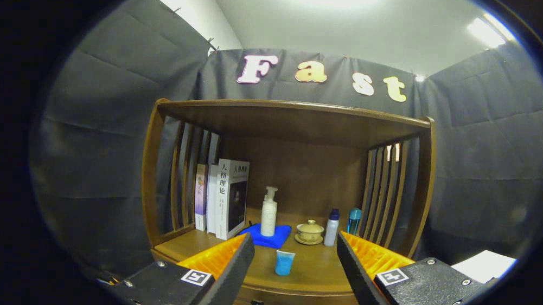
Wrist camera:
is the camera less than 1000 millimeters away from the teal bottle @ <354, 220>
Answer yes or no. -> Yes
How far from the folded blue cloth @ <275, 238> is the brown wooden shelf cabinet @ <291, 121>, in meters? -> Straight line: 0.367 meters.
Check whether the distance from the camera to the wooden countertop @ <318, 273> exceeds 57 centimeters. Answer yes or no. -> No
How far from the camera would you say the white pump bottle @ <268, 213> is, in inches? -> I'd say 19.2 inches.
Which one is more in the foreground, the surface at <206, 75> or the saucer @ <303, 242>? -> Pretty sure it's the saucer @ <303, 242>.
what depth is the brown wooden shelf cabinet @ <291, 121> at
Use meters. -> Approximately 0.354 meters.
